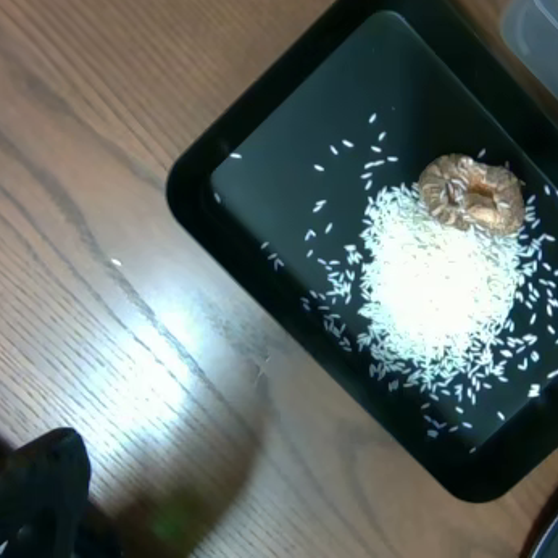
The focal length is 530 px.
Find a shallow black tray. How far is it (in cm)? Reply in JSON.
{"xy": [341, 99], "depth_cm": 31.6}
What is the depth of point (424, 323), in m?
0.333
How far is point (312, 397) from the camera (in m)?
0.344
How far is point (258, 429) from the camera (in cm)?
34.6
